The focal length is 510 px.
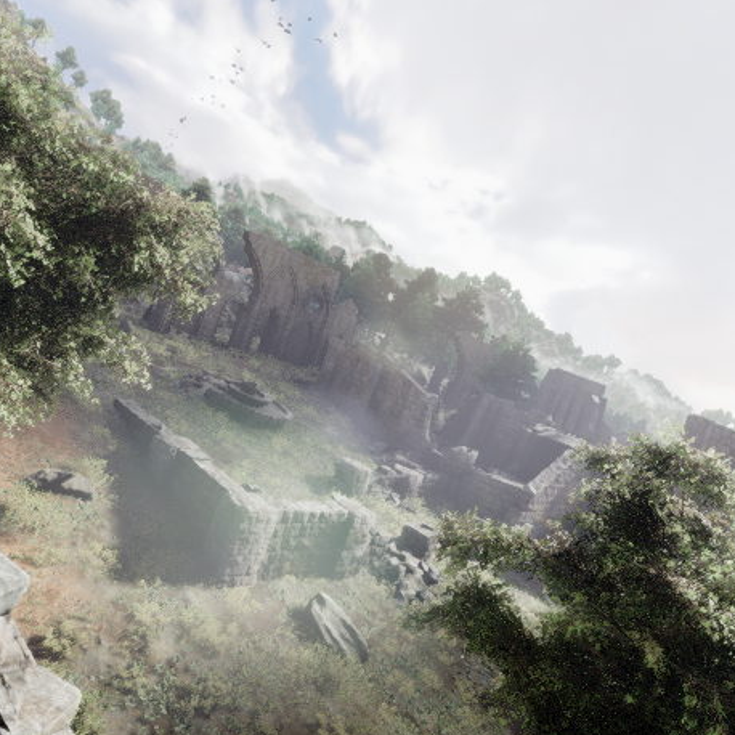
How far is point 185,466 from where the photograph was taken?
17.6m

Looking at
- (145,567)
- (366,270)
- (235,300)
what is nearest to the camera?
(145,567)

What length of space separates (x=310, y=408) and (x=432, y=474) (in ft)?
31.4

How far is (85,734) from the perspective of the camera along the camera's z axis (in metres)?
9.06

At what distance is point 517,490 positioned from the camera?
3034 centimetres

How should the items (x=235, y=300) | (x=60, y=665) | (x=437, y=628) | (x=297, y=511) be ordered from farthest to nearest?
(x=235, y=300), (x=437, y=628), (x=297, y=511), (x=60, y=665)

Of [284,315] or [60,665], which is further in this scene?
[284,315]

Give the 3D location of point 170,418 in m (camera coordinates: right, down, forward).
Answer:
(-9.07, 2.39, 23.72)

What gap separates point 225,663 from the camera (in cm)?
1207

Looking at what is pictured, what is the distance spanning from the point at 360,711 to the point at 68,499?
9.97 metres

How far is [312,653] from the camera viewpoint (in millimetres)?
13815

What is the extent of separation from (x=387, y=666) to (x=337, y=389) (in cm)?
2797

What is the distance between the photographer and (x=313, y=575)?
17411 mm

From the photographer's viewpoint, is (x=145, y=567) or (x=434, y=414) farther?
(x=434, y=414)

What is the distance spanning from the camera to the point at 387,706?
43.4ft

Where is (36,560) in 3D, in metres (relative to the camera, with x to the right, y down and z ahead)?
(-7.79, 4.58, 11.99)

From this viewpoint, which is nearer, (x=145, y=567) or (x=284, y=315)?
(x=145, y=567)

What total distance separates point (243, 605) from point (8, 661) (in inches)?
387

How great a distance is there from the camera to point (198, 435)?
2364 centimetres

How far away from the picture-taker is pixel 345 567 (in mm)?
18261

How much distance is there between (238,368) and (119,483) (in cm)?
2093

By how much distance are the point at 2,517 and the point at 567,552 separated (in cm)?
1330

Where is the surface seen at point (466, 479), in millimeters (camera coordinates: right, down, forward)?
(6339, 7232, 32691)
